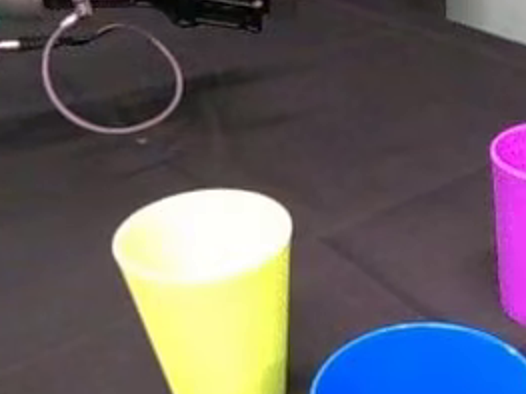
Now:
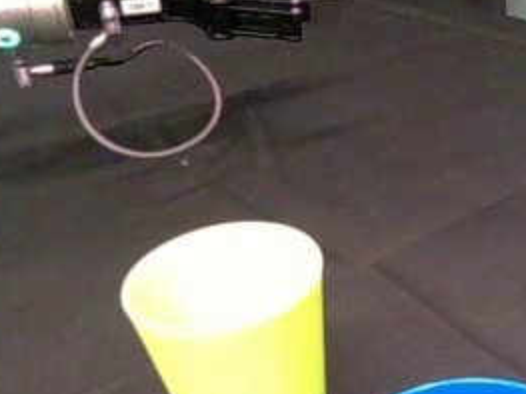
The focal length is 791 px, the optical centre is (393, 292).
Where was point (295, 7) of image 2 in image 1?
[256, 0]
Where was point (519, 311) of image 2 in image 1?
[454, 283]
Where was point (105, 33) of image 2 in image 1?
[75, 13]
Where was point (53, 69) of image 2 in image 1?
[18, 44]
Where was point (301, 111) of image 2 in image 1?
[252, 98]
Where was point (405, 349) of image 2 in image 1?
[353, 313]
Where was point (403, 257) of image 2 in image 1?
[350, 234]
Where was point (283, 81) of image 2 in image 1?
[234, 69]
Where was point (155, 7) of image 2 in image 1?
out of view
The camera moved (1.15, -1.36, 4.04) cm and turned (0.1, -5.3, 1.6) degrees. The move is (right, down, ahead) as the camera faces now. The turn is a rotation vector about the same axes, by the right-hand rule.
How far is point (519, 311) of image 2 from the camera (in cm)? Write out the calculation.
In image 1: (454, 283)
Lens distortion: small
Corrected for the turn = (454, 283) rotated by (-0.1, 5.3, -1.6) degrees = (528, 282)
Disparity in y = 282 - 311 = -29 px
Pixels from centre = 282 - 292 = -10 px
Depth = (focal length × move down - pixels from centre × move ahead) / disparity = (791 × (-1.36) - (-10) × 4.04) / (-29) = (-1075.76 - (-40.4)) / (-29) = -1035.36 / (-29) = 35.7 cm
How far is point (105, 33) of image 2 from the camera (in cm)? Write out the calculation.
In image 1: (75, 13)
Lens distortion: small
Corrected for the turn = (75, 13) rotated by (-0.1, 5.3, -1.6) degrees = (150, 31)
Disparity in x = 150 - 105 = 45 px
Pixels from centre = 150 - 393 = -243 px
Depth = (focal length × move right - pixels from centre × move ahead) / disparity = (791 × 1.15 - (-243) × 4.04) / 45 = (909.65 - (-981.72)) / 45 = 1891.37 / 45 = 42.0 cm
